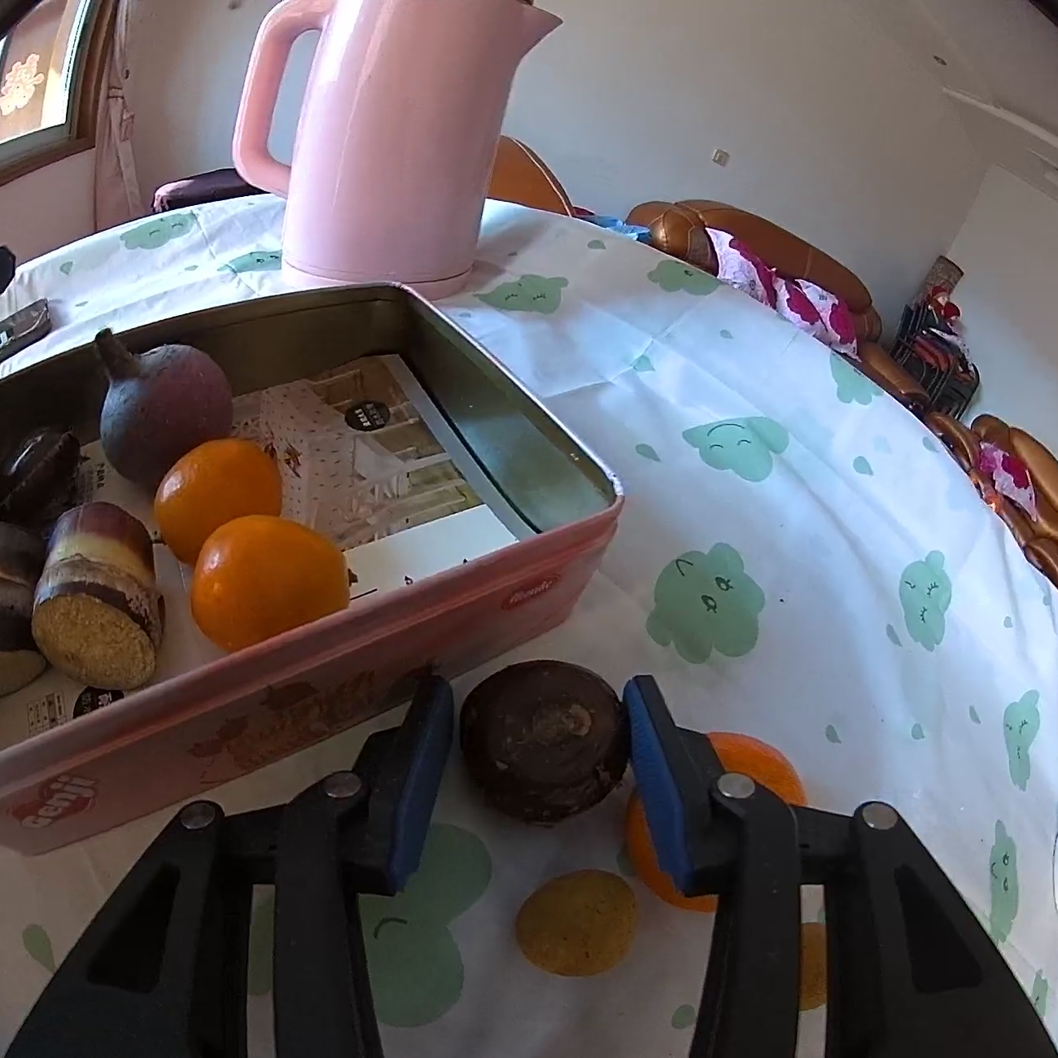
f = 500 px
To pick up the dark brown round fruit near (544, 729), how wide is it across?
My estimate is 3.8 cm.

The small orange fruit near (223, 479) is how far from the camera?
11.2 cm, roughly.

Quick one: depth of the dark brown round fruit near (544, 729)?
Its depth is about 10.6 cm.

